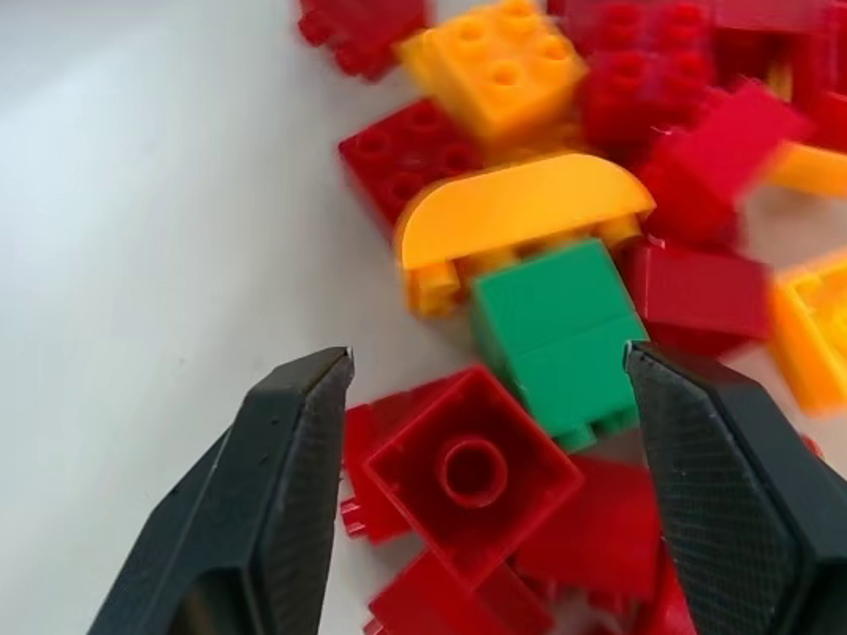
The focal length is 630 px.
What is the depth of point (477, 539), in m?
0.117
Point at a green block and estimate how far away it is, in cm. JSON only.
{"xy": [556, 320], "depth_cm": 13.2}
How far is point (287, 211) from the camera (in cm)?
16.4
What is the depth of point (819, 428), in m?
0.147
